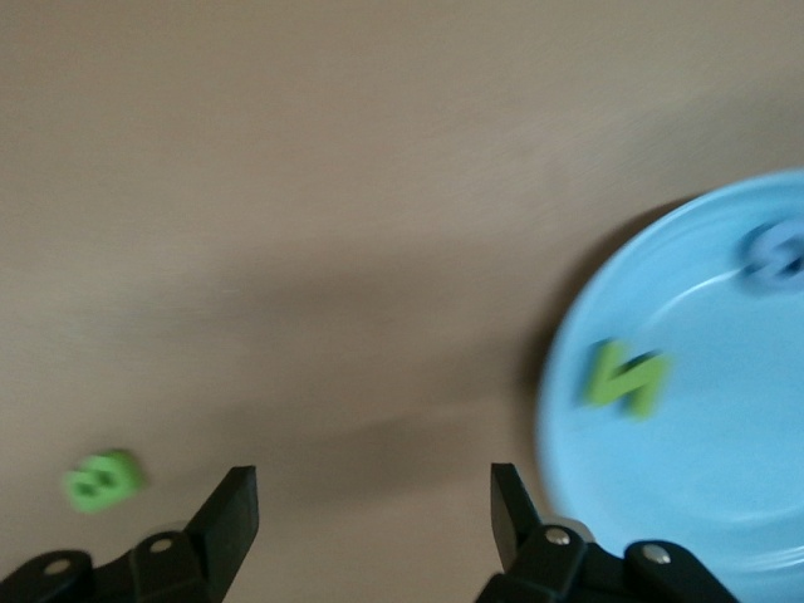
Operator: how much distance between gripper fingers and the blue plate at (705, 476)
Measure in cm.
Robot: 16.3cm
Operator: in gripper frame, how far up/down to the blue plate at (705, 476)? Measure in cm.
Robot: down 2.7cm
